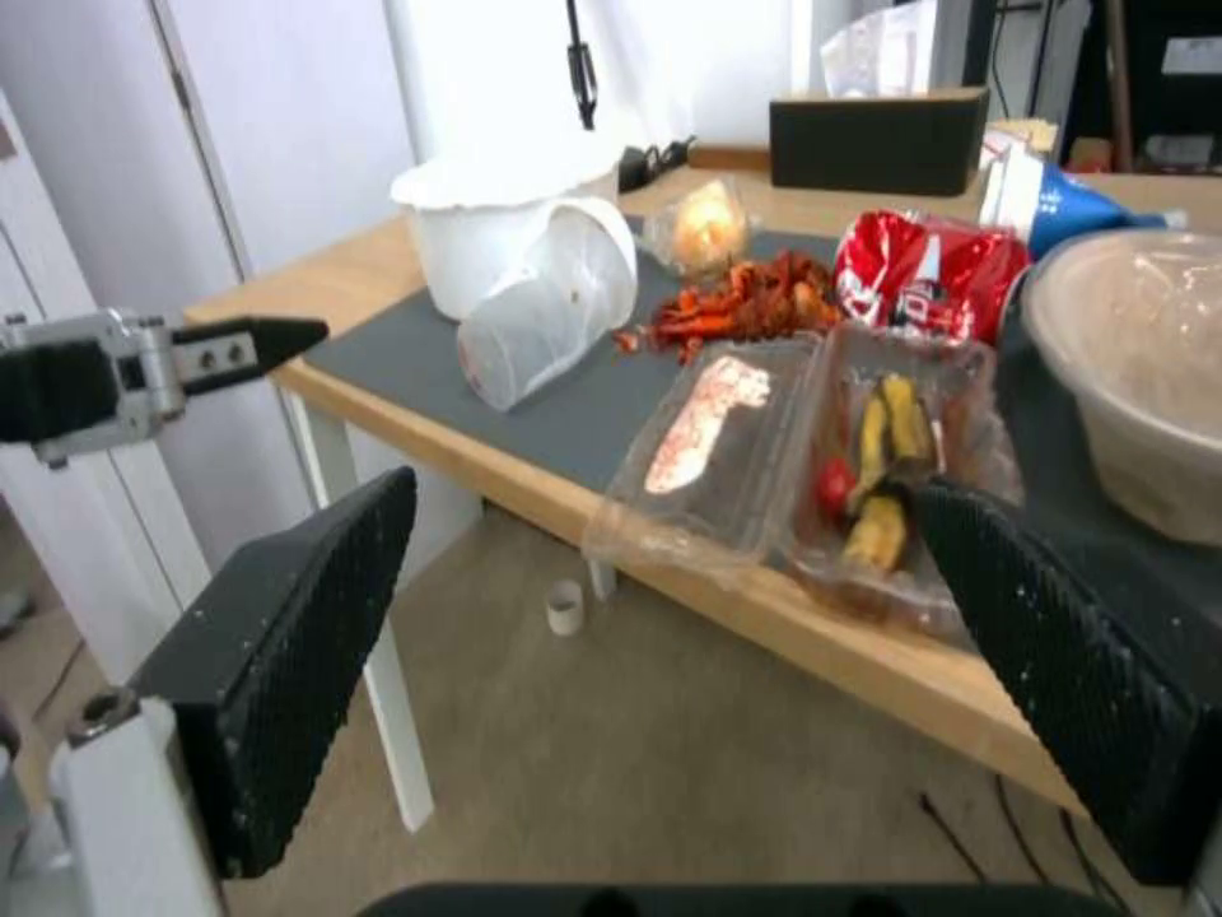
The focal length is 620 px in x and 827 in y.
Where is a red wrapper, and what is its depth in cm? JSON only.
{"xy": [923, 275], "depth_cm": 43.7}
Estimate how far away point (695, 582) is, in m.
0.311
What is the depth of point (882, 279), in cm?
46.1
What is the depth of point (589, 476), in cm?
37.9
